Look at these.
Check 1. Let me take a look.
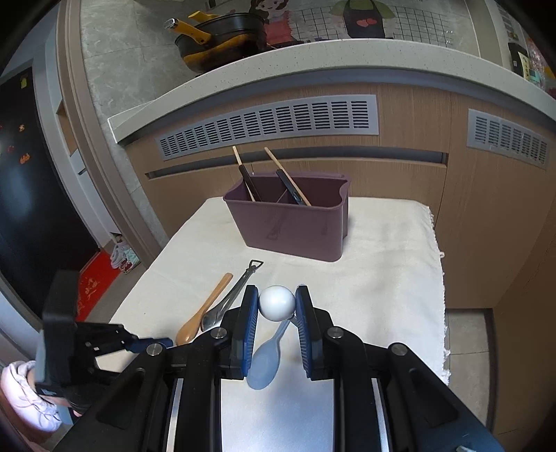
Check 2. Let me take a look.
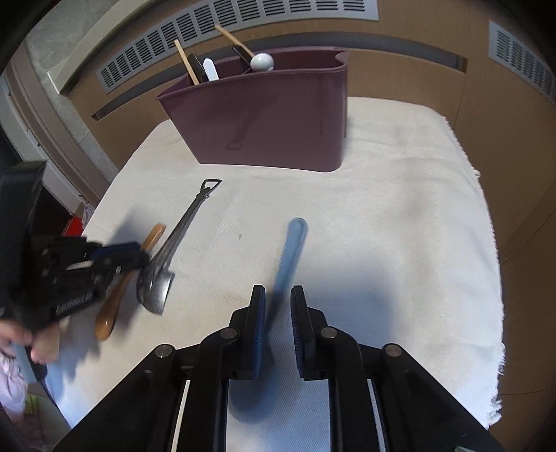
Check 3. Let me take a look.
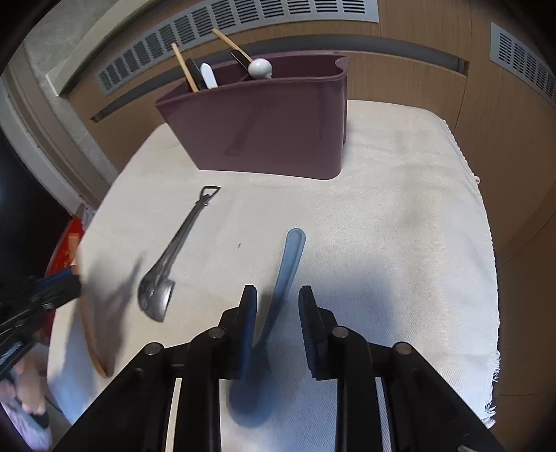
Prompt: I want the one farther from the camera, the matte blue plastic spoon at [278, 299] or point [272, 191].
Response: point [272, 191]

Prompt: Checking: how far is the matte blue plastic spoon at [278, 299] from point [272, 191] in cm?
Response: 10.4 cm

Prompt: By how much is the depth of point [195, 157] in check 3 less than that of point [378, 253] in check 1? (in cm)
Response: 8.2 cm

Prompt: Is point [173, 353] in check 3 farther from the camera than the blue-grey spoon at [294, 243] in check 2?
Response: no

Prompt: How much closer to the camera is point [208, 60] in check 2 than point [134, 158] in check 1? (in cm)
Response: 44.1 cm

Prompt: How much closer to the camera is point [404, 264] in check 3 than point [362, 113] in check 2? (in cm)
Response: 10.8 cm

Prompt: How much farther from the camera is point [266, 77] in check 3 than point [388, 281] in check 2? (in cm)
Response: 2.5 cm

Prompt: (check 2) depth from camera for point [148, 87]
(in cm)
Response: 32.0 cm

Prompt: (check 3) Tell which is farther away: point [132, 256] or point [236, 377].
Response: point [132, 256]

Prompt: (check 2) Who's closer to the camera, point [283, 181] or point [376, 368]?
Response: point [376, 368]

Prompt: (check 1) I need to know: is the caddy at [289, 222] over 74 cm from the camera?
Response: no

